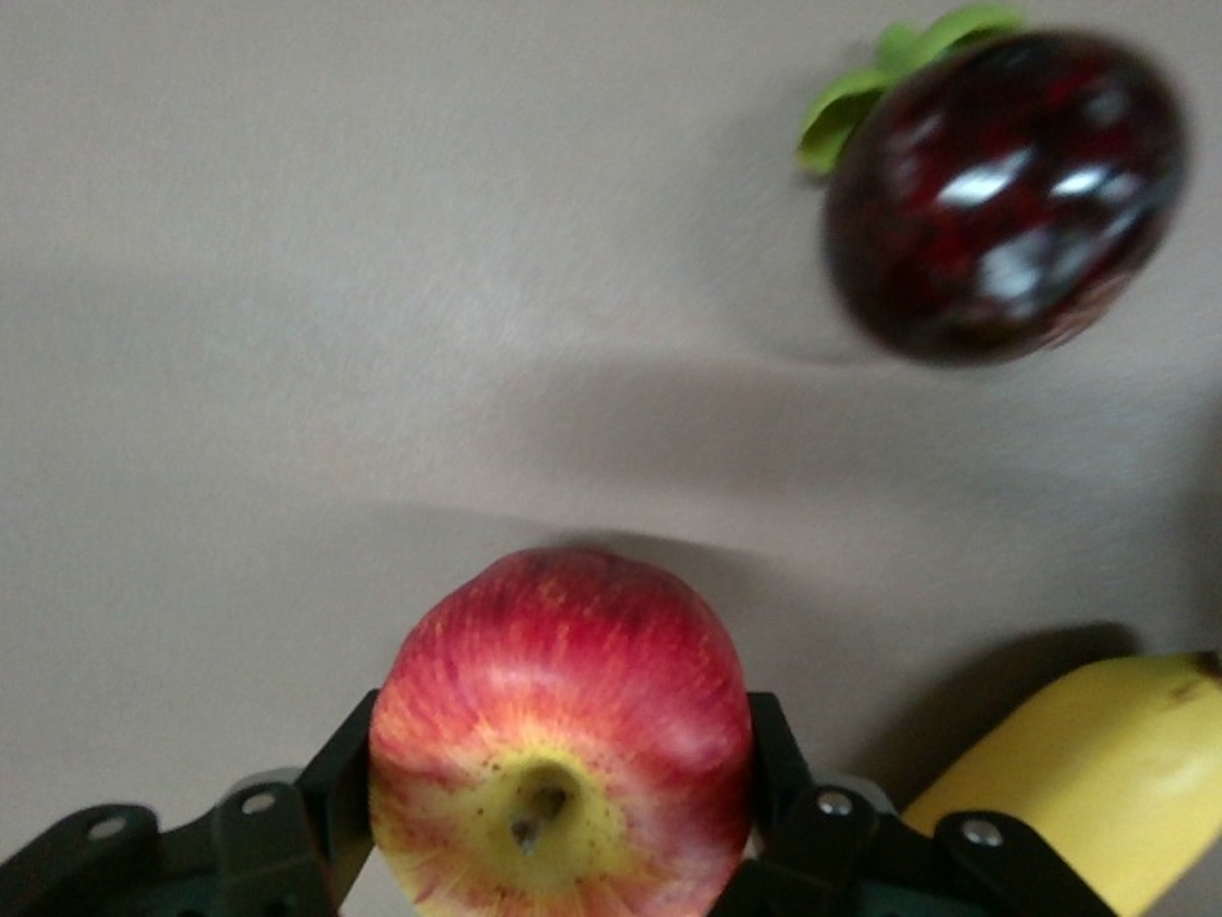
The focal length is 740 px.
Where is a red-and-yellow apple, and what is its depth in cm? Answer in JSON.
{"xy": [556, 707], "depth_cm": 12.0}
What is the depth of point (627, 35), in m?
0.173
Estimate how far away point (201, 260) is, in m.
0.192
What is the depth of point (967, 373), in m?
0.174
